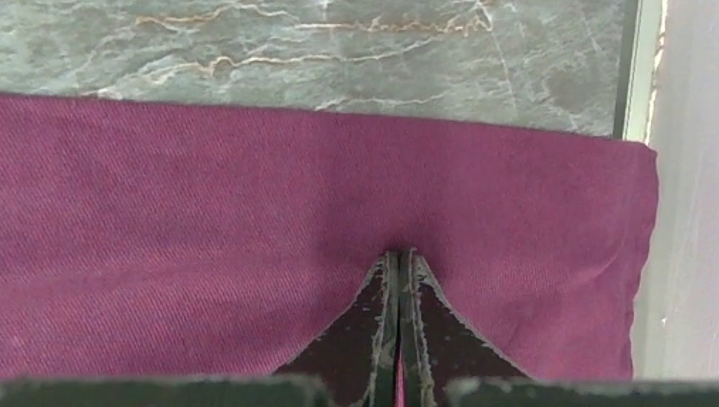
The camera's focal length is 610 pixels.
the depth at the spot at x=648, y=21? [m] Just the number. 0.167
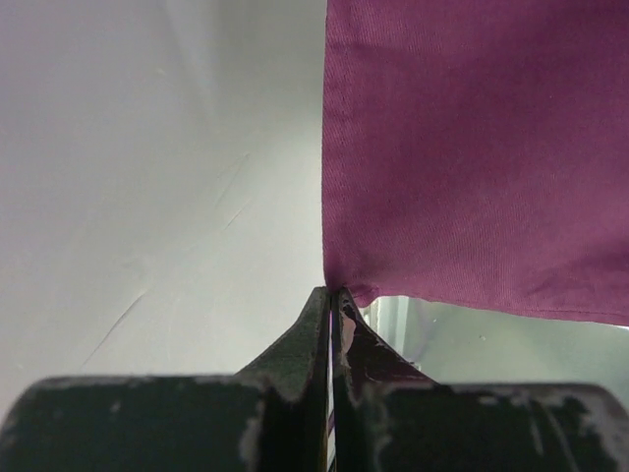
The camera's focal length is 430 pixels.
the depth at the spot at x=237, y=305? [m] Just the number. 0.235
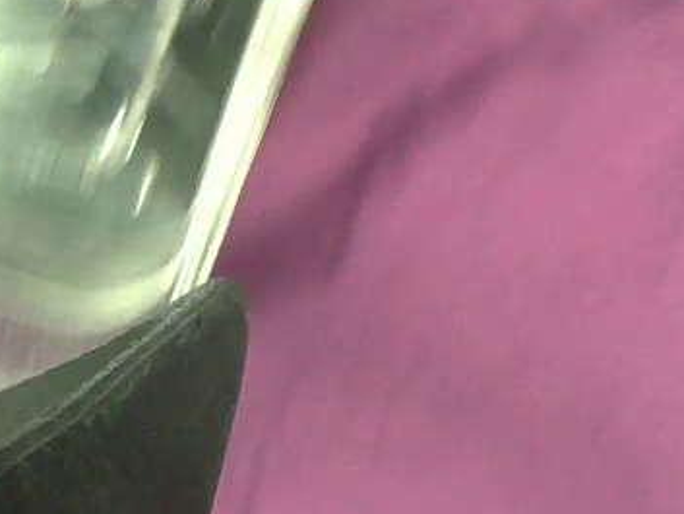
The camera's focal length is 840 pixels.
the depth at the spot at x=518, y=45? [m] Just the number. 0.265
